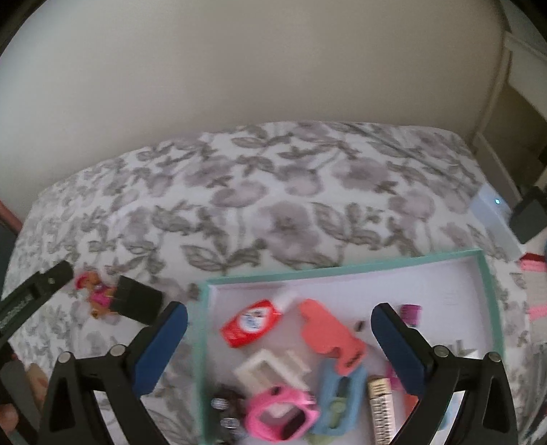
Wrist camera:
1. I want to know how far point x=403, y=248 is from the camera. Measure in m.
~0.205 m
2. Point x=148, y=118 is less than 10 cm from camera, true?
no
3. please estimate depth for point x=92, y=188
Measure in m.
~0.355 m
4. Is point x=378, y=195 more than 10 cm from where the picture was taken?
yes
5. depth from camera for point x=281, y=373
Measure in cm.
~13.9 cm
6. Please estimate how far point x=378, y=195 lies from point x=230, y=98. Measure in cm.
~29.4 cm
